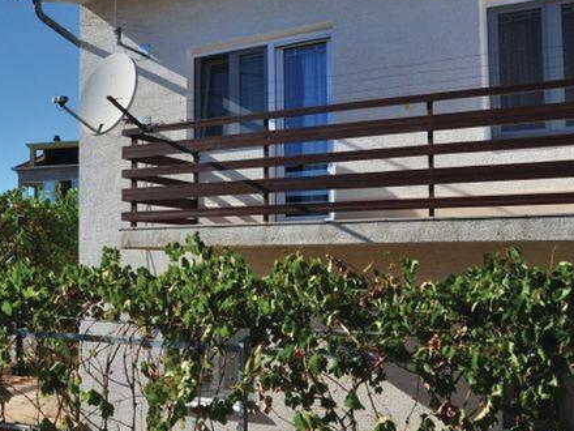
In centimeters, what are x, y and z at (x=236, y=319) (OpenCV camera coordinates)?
(-35, 70, 428)

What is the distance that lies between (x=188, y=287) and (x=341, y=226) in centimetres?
231

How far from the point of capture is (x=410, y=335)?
381 cm

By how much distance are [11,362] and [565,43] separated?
6.50 metres

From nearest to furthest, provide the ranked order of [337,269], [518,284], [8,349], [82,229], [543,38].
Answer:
[518,284]
[337,269]
[8,349]
[543,38]
[82,229]

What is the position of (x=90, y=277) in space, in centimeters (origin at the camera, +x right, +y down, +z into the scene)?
(-160, 50, 506)

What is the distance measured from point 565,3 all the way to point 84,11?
21.2ft

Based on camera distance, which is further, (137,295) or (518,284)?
(137,295)

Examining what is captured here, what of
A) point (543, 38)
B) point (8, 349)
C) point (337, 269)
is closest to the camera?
point (337, 269)

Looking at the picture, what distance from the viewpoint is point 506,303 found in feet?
11.6

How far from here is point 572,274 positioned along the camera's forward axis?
138 inches

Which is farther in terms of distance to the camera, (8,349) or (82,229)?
(82,229)

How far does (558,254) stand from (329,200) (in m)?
2.78

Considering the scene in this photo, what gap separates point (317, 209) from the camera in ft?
21.4

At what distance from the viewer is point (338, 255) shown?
6.64 metres

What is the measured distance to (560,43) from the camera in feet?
23.8

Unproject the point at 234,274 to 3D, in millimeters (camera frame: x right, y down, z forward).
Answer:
(-375, 414, 4395)

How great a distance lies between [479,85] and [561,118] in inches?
62.3

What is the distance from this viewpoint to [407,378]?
255 inches

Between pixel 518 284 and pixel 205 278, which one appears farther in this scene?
pixel 205 278

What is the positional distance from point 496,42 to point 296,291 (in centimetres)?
470

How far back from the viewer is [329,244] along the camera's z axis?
6467 mm

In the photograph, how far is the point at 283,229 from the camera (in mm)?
6664
